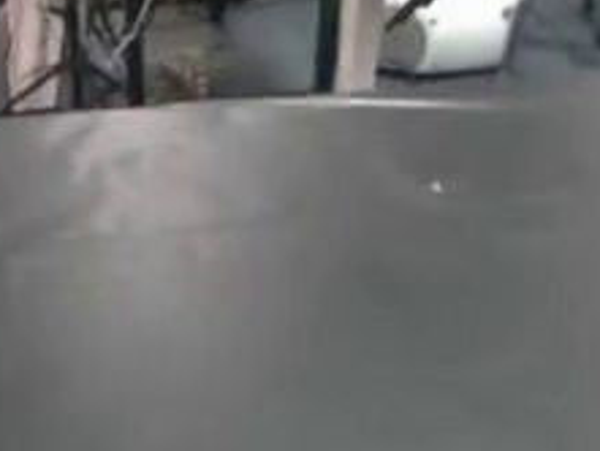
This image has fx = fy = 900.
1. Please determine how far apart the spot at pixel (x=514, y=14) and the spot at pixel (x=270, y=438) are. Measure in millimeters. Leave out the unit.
2677
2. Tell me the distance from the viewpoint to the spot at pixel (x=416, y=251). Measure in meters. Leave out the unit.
0.376
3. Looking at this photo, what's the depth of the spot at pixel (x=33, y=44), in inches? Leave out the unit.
94.4
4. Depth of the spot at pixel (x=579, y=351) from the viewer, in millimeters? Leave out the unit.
327
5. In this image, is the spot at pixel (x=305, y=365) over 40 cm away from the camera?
no
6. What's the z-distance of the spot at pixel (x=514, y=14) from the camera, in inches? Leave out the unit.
110.4
